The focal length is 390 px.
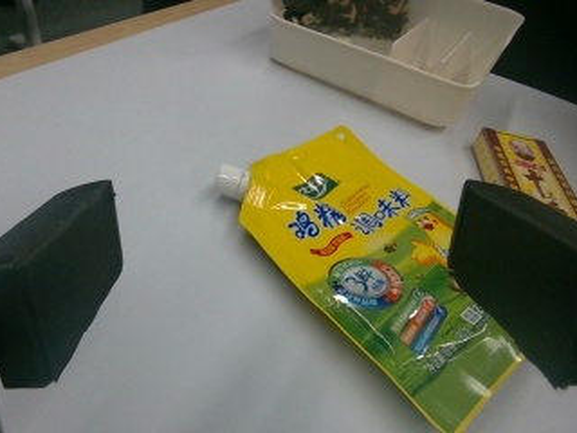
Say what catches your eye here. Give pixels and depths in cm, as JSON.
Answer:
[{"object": "yellow spouted pouch", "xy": [365, 262], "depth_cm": 24.1}]

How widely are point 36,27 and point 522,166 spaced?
1893mm

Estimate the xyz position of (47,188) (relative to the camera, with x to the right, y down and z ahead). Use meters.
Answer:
(-0.159, -0.018, 0.247)

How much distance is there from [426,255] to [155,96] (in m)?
0.267

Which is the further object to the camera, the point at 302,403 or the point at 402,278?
the point at 402,278

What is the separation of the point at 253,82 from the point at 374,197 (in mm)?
197

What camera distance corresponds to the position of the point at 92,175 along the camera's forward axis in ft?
0.865

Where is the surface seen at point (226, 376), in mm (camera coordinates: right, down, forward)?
(-30, 78, 188)

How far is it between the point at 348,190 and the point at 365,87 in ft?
0.543

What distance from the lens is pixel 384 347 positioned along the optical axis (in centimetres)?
19.7

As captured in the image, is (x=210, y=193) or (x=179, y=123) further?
(x=179, y=123)

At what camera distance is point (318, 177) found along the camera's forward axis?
29.7 centimetres

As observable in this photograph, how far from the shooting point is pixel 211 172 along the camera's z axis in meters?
0.292

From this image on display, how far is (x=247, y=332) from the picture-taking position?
0.677ft

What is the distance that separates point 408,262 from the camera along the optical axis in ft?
0.787

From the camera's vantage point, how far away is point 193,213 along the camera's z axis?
258mm

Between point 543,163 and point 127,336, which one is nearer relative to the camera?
point 127,336

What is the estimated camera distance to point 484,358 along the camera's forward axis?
199 mm
